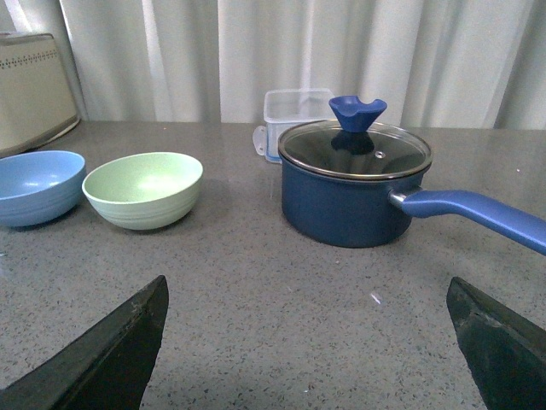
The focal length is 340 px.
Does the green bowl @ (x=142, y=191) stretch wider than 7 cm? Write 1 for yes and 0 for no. 1
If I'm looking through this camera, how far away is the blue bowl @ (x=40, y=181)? 46.4 cm
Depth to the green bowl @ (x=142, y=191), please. 44.4 cm
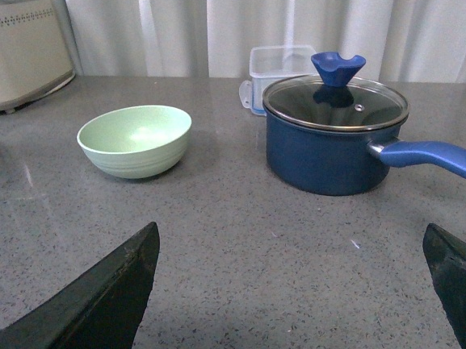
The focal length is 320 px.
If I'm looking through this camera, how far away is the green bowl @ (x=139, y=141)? 44.6 cm
